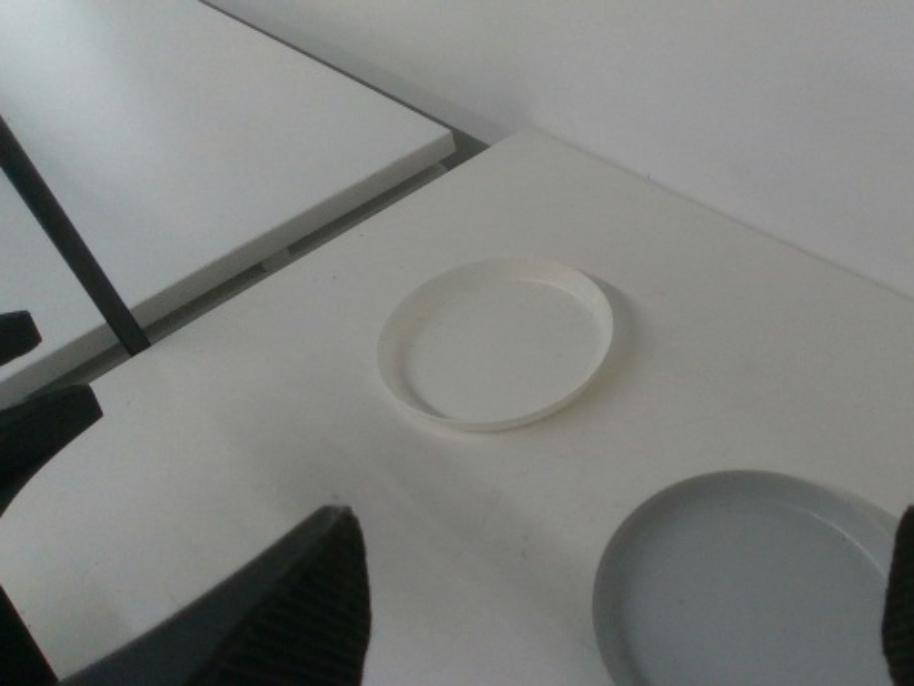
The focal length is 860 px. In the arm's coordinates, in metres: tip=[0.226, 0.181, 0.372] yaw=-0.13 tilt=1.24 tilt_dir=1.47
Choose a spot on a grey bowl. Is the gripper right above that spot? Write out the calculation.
Grey bowl: pixel (755, 574)
Going straight down, the gripper lands: below the image
Error right in the image ~ 0.065 m
Error up in the image ~ 0.241 m
Image right, in the arm's axes = (cos(yaw), sin(yaw)) = (cos(-0.13), sin(-0.13)) = (0.992, -0.130)
Image up, in the arm's axes = (-sin(yaw), cos(yaw)) = (0.130, 0.992)
Move = error right * image right + error up * image up = 0.065 * (0.992, -0.130) + 0.241 * (0.130, 0.992) = (0.096, 0.231) m
Target = tip + move = (0.226, 0.181) + (0.096, 0.231) = (0.322, 0.412) m
Distance to move = sqrt(0.096**2 + 0.231**2) = 0.250 m
Lined up (within 0.02 m)? 0.250 >= 0.02, so no
